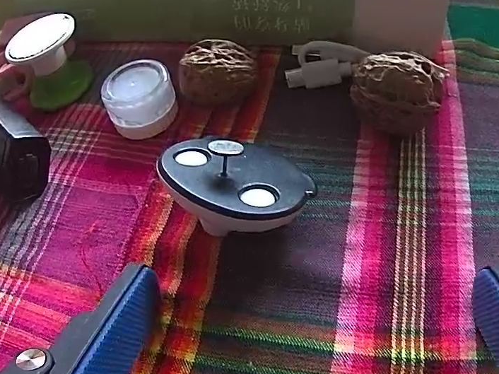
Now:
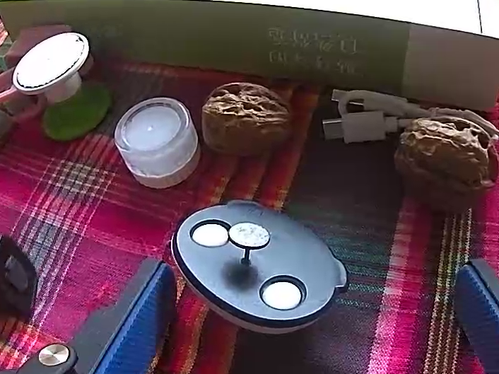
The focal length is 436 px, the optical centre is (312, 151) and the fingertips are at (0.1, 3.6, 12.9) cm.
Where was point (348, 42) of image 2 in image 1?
[304, 2]
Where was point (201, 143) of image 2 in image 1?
[178, 96]
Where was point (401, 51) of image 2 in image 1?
[350, 6]
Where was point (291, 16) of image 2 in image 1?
out of view
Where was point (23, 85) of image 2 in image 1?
[16, 58]
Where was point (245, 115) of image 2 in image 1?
[217, 63]
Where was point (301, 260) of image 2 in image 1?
[273, 173]
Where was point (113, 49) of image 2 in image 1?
[93, 30]
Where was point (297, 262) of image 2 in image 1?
[270, 174]
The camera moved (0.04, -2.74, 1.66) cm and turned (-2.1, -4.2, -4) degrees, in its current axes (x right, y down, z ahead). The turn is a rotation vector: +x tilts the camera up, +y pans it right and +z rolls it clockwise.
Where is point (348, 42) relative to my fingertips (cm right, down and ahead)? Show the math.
In image 1: (304, 2)
Lens distortion: small
Corrected for the turn = (304, 2) rotated by (2.1, 4.2, 4) degrees = (347, -16)
Shift in y = -16 − 42 = -58 px
Pixels from centre = -16 − 151 = -167 px
Depth = (focal length × move down − pixels from centre × move ahead) ÷ shift = (436 × (-2.74) − (-167) × 1.66) ÷ (-58) = (-1194.64 − (-277.22)) ÷ (-58) = -917.42 ÷ (-58) = 15.8 cm
Right of the camera = (x − centre x) × depth ÷ focal length = (348 − 312) × 15.8 ÷ 436 = 1.3 cm
Down from the camera = (y − centre y) × depth ÷ focal length = (42 − 151) × 15.8 ÷ 436 = -4.0 cm
Offset = (right, down, depth) − fingertips = (1.3, -4.0, 15.8) − (0.1, 3.6, 12.9) = (1.2, -7.6, 2.9) cm
Is that point where the fingertips would close? no
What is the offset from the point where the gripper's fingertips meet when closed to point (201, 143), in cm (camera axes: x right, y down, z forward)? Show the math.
In image 1: (178, 96)
Lens distortion: small
Corrected for the turn = (178, 96) rotated by (2.1, 4.2, 4) degrees = (216, 73)
Shift in y = 73 − 143 = -70 px
Pixels from centre = 73 − 151 = -78 px
Depth = (focal length × move down − pixels from centre × move ahead) ÷ shift = (436 × (-2.74) − (-78) × 1.66) ÷ (-70) = (-1194.64 − (-129.48)) ÷ (-70) = -1065.16 ÷ (-70) = 15.2 cm
Right of the camera = (x − centre x) × depth ÷ focal length = (201 − 312) × 15.2 ÷ 436 = -3.9 cm
Down from the camera = (y − centre y) × depth ÷ focal length = (143 − 151) × 15.2 ÷ 436 = -0.3 cm
Offset = (right, down, depth) − fingertips = (-3.9, -0.3, 15.2) − (0.1, 3.6, 12.9) = (-4.0, -3.9, 2.3) cm
Is that point where the fingertips would close? no
